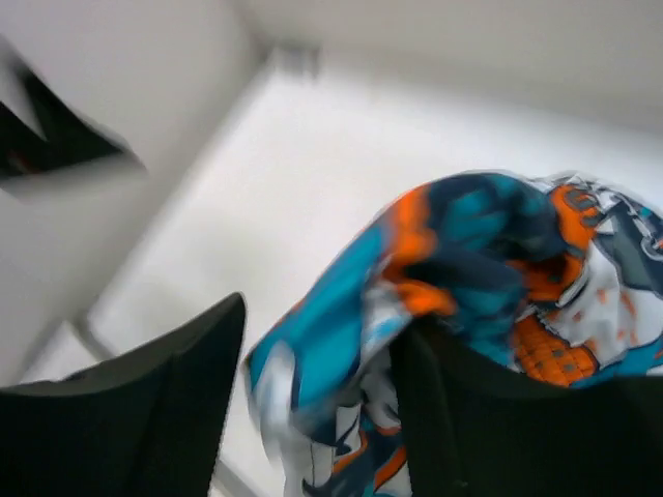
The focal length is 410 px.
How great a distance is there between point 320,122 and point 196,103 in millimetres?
328

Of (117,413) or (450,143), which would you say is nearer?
(117,413)

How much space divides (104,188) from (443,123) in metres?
0.635

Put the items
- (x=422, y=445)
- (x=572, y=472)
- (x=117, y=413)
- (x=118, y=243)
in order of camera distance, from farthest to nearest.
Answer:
(x=118, y=243) → (x=422, y=445) → (x=117, y=413) → (x=572, y=472)

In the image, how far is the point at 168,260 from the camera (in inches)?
27.26

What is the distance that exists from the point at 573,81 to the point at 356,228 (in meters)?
0.330

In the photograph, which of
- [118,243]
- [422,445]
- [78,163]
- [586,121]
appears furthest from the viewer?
[118,243]

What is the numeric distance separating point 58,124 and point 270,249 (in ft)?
1.118

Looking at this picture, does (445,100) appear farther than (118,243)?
No

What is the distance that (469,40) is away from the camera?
1.823ft

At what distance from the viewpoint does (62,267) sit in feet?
2.572

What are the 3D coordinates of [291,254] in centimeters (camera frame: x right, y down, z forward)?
(-5.7, 0.2, 61.1)

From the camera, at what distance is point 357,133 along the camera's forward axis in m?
0.612

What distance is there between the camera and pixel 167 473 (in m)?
0.081

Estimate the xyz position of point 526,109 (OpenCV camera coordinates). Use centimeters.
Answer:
(25.6, -18.6, 52.3)

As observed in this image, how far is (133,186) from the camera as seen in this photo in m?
0.785

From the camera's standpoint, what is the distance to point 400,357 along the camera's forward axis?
0.380 ft

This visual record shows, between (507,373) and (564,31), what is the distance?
58.8 centimetres

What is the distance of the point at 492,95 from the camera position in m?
0.544

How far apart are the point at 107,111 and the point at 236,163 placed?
25.8cm

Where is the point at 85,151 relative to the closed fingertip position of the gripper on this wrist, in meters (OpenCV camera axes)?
(-0.200, -0.102, 0.194)

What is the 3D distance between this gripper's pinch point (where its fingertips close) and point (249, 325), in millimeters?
484

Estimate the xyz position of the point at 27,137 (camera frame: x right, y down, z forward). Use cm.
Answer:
(-22.9, -8.8, 30.7)

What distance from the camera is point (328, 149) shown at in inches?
24.53

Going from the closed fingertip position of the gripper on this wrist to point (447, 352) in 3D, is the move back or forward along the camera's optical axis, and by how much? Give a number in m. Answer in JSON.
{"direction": "back", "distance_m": 0.060}

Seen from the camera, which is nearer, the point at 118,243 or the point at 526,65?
the point at 526,65

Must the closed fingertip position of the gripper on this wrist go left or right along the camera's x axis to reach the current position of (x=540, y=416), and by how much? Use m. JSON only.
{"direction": "right", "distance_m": 0.030}
